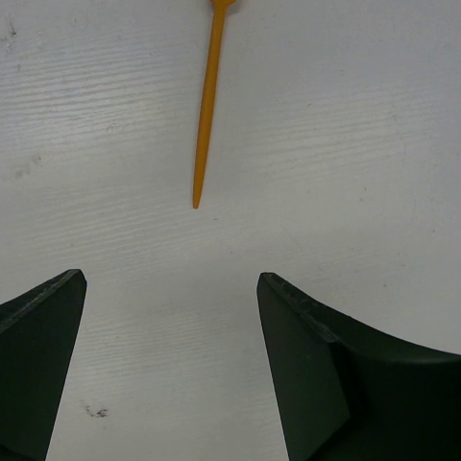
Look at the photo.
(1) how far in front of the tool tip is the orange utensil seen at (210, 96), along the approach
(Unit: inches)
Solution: approx. 6 inches
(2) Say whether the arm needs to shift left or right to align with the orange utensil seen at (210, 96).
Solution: right
